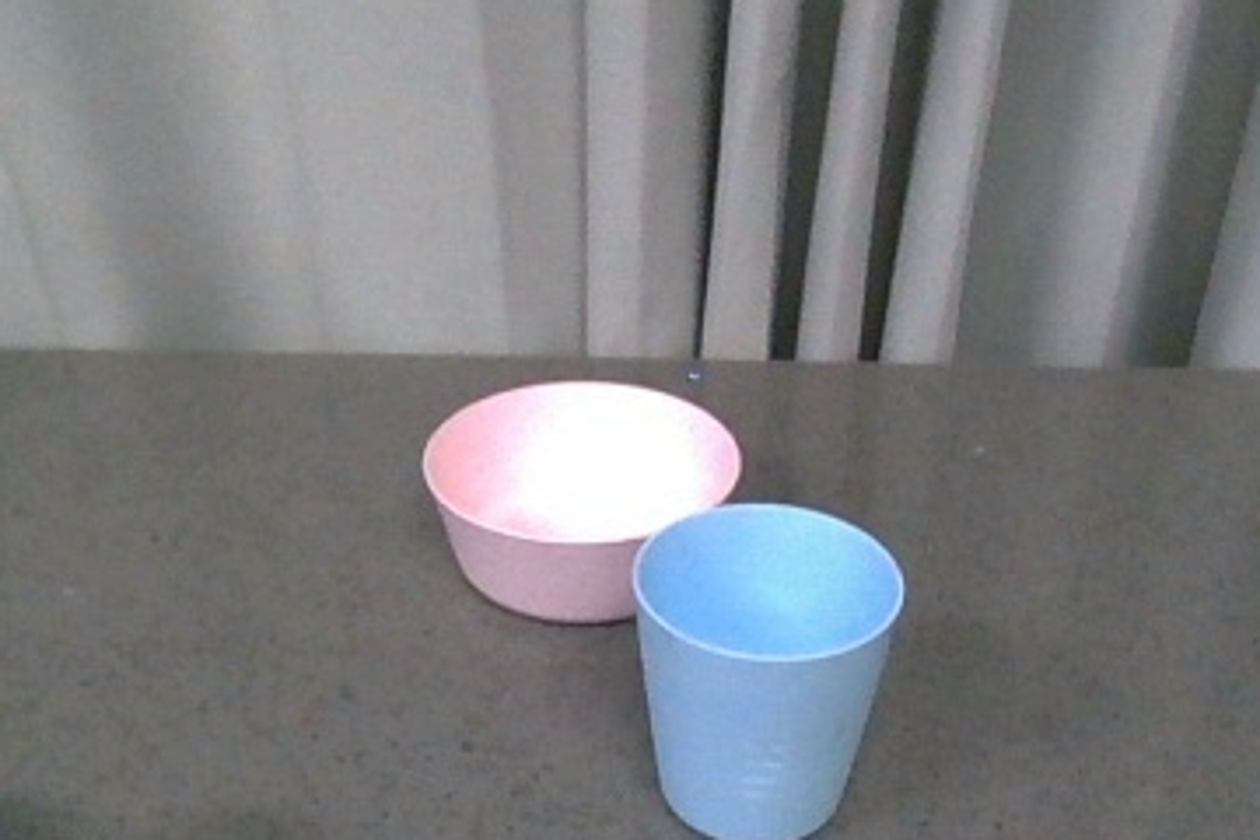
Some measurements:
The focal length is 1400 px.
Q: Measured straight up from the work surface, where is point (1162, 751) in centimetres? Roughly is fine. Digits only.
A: 0
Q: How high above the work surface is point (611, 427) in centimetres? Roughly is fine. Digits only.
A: 3
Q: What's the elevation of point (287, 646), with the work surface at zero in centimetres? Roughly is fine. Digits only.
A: 0
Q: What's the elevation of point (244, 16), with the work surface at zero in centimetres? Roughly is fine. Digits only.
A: 16
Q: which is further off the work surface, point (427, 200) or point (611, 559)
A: point (427, 200)
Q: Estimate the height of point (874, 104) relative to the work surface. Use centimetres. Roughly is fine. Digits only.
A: 13
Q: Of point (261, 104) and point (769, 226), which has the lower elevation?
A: point (769, 226)
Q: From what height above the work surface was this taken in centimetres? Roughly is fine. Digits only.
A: 30
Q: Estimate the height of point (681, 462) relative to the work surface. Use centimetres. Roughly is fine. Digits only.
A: 3
